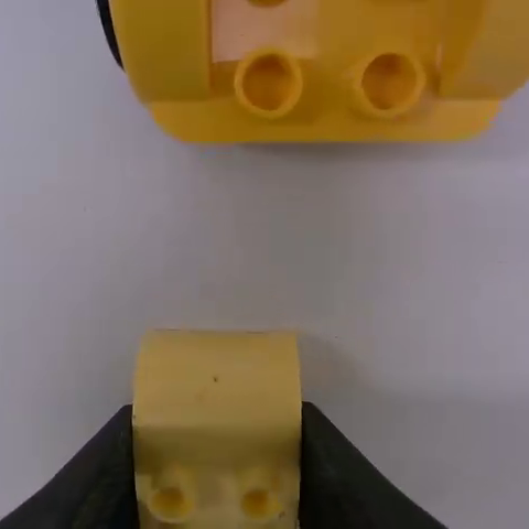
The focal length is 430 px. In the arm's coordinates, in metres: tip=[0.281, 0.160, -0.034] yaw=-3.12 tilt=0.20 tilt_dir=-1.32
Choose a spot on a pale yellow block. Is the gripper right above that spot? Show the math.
Pale yellow block: pixel (217, 402)
Spot straight below the gripper: (220, 427)
Gap right in the image ≈ 0.000 m
Gap up in the image ≈ 0.014 m
Image right, in the arm's axes = (cos(yaw), sin(yaw)) = (cos(-3.12), sin(-3.12)) = (-1.000, -0.022)
Image up, in the arm's axes = (-sin(yaw), cos(yaw)) = (0.022, -1.000)
Move = gap right × image right + gap up × image up = 0.000 × (-1.000, -0.022) + 0.014 × (0.022, -1.000) = (0.000, -0.014) m
New position = tip + move = (0.281, 0.160) + (0.000, -0.014) = (0.281, 0.146) m
Distance to move = √(0.000² + (-0.014)²) = 0.014 m
Lined up (within 0.02 m)? 0.014 < 0.02, so yes
